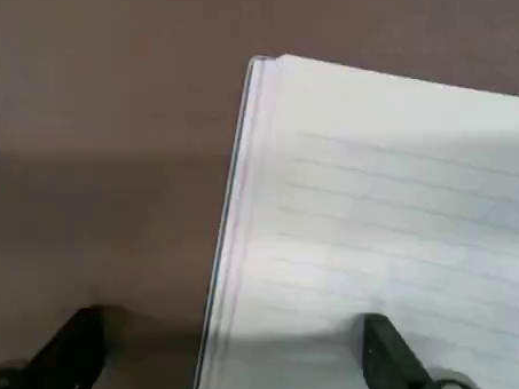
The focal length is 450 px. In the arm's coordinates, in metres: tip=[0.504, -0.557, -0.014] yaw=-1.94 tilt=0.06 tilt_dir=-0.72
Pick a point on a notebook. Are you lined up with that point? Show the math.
Notebook: pixel (457, 212)
Spot straight below the gripper: (236, 316)
Error right in the image ≈ 0.069 m
Error up in the image ≈ 0.040 m
Image right, in the arm's axes = (cos(yaw), sin(yaw)) = (cos(-1.94), sin(-1.94)) = (-0.361, -0.933)
Image up, in the arm's axes = (-sin(yaw), cos(yaw)) = (0.933, -0.361)
Move = error right * image right + error up * image up = 0.069 * (-0.361, -0.933) + 0.040 * (0.933, -0.361) = (0.012, -0.079) m
New position = tip + move = (0.504, -0.557) + (0.012, -0.079) = (0.516, -0.636) m
Length of the move = sqrt(0.012^2 + (-0.079)^2) = 0.080 m
Lined up (within 0.02 m)? 0.080 >= 0.02, so no
